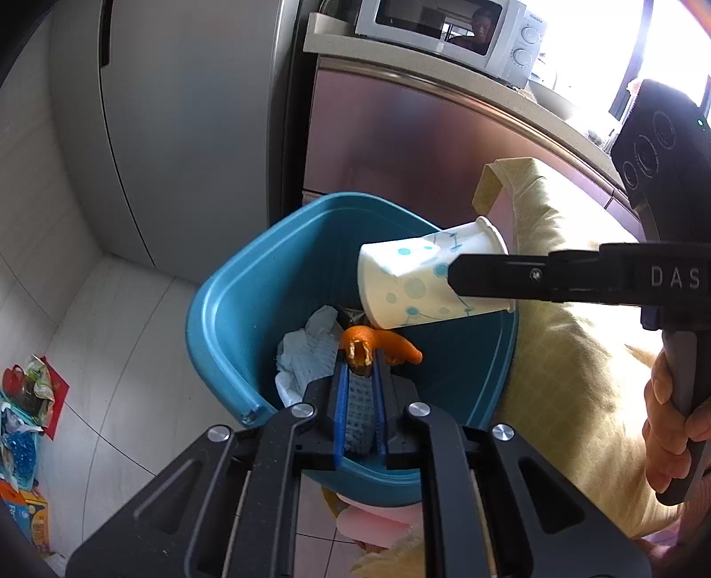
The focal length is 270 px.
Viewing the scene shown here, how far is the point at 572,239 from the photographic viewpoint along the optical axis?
0.181 metres

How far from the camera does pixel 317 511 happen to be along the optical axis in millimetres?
554

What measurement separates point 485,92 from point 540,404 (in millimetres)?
506

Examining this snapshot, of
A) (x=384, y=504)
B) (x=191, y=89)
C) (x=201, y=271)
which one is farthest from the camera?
(x=201, y=271)

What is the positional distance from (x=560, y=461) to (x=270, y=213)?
2.082 feet

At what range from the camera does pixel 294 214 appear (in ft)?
0.663

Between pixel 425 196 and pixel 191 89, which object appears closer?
pixel 191 89

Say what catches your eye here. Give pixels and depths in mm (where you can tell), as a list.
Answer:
- microwave (444, 26)
- teal bin (221, 320): 162 mm
- grey fridge (177, 111): 380 mm
- brown cabinet (400, 147): 497 mm
- yellow cloth (568, 355): 114 mm

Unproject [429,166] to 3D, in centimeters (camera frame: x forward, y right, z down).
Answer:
(51.5, 14.7, -25.1)

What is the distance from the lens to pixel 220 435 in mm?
64

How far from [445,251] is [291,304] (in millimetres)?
181

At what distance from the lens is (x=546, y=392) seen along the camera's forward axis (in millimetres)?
115

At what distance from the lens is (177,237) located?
67.8 cm

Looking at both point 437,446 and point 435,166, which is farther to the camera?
point 435,166

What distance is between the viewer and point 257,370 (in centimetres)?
24.3

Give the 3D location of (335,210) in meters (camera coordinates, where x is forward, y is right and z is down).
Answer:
(0.230, -0.020, -0.066)

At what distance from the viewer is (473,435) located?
74mm

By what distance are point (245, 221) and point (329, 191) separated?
0.210 m
